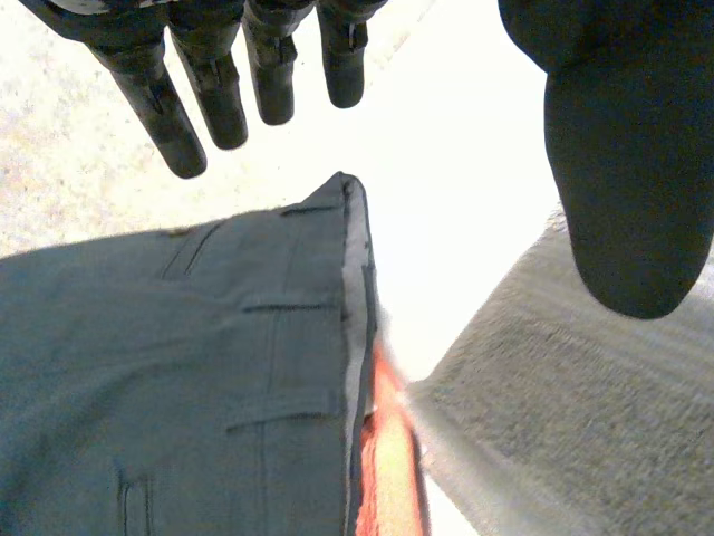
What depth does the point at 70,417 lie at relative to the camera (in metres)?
0.207

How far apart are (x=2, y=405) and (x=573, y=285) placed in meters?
0.269

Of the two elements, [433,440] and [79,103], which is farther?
[79,103]

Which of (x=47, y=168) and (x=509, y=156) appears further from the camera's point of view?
(x=47, y=168)

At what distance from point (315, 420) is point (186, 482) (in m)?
0.061

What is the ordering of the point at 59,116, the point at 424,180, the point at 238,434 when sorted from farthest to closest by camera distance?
the point at 59,116 → the point at 424,180 → the point at 238,434

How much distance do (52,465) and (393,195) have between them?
0.261m

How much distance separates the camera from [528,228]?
8.23 inches

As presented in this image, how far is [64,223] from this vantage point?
0.509m

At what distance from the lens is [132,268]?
26.2 cm

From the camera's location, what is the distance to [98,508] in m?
0.187

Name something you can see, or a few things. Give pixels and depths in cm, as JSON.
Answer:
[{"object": "thin orange strip", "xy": [391, 458], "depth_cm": 17.7}]

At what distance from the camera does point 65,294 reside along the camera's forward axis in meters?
0.245

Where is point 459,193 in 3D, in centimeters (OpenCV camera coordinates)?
(6.2, -4.8, 27.0)

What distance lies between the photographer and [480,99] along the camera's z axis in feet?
1.042

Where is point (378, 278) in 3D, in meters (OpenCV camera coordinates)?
(0.013, 0.004, 0.285)

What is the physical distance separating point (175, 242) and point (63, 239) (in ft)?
1.049

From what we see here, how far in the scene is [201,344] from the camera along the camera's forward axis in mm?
225
